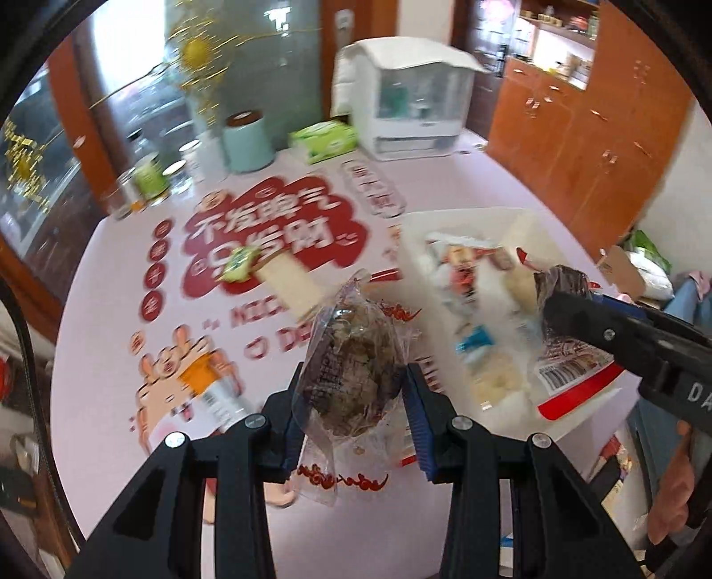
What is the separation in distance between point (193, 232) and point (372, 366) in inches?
18.74

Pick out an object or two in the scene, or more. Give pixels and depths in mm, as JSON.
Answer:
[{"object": "beige packet", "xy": [289, 281], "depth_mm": 354}, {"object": "white box", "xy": [453, 218], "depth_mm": 340}, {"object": "mint canister", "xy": [246, 142], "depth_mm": 468}, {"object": "white appliance", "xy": [401, 97], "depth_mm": 430}, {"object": "green tissue pack", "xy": [325, 138], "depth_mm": 511}, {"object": "green packet", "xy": [238, 262], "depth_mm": 368}]

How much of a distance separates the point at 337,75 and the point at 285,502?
2.405 feet

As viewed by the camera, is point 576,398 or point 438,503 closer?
point 438,503

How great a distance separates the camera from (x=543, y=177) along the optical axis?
4.630 feet

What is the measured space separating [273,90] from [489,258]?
59.8 cm

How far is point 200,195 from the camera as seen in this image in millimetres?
494

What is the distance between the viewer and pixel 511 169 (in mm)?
1649

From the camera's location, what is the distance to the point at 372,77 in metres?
0.380

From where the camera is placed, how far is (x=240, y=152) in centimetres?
48.4

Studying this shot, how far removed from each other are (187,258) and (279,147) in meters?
0.385

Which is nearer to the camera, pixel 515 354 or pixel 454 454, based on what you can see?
pixel 454 454

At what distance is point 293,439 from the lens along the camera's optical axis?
0.251ft

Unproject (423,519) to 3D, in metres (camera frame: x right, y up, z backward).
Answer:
(0.072, -0.225, -0.210)

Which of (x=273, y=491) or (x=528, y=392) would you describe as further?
(x=528, y=392)

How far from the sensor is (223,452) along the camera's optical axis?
60mm

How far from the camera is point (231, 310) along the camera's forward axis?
342 mm

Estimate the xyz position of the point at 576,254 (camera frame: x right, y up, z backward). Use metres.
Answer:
(0.458, 0.096, -0.419)
